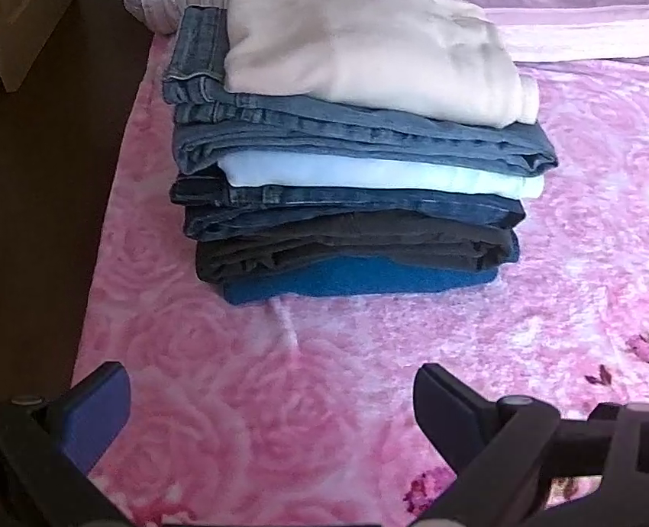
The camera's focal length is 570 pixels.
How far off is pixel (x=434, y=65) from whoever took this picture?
approximately 40cm
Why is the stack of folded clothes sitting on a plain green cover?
It isn't; the cover is pink with roses.
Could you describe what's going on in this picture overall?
A neat stack of folded clothes, including denim, dark and pale items, sits on a pink rose-patterned cover. Two dark gripper fingers reach in from the bottom of the view, and a dark floor shows on the left.
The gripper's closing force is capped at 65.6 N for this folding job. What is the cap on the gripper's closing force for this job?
65.6 N
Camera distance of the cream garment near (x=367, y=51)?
approximately 39cm
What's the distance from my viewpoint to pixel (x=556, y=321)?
approximately 53cm
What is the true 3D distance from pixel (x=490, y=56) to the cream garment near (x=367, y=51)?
approximately 11cm
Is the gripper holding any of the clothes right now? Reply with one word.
No
